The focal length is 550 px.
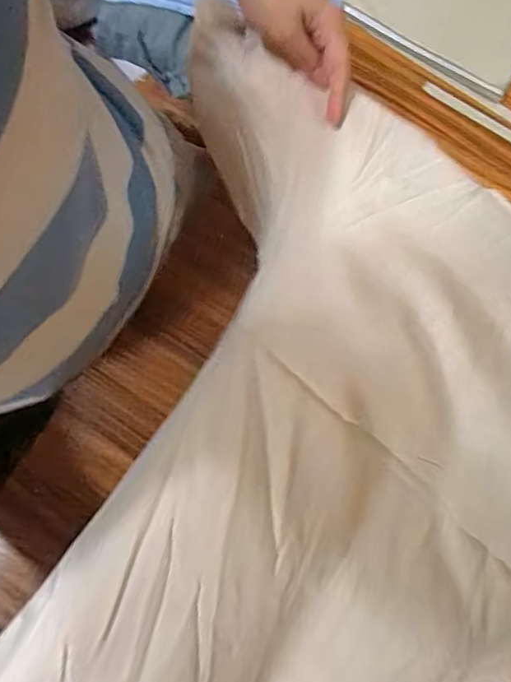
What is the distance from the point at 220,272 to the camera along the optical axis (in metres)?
0.597

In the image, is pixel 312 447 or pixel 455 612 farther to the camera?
pixel 455 612

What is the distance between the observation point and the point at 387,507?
0.544 metres

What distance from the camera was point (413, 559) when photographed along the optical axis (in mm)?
556

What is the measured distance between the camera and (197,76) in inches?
20.19

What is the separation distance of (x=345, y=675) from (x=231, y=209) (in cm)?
43.9

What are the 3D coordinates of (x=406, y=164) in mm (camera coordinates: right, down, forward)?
(138, -162, 464)

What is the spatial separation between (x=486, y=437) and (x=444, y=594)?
0.149 meters

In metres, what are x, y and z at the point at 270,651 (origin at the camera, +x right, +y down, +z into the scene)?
(0.019, 0.243, 0.550)

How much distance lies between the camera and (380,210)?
471 mm

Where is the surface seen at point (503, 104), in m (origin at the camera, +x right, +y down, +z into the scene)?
(0.282, -0.268, 0.549)

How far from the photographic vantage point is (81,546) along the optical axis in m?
0.507

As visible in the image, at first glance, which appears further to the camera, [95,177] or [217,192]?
[217,192]

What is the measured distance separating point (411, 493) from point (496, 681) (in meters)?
0.179

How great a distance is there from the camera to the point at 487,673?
1.857 ft

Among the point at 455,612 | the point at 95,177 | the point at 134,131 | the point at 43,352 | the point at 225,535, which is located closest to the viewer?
the point at 95,177

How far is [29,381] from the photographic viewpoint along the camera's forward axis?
1.408 feet

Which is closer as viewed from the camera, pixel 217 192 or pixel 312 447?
pixel 312 447

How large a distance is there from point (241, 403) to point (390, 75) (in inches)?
15.32

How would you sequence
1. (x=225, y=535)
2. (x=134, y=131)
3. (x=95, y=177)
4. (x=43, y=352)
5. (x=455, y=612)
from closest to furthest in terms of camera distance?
(x=95, y=177), (x=43, y=352), (x=134, y=131), (x=225, y=535), (x=455, y=612)

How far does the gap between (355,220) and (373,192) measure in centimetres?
3.1

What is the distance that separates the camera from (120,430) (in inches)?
23.86

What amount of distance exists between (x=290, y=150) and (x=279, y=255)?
0.095m
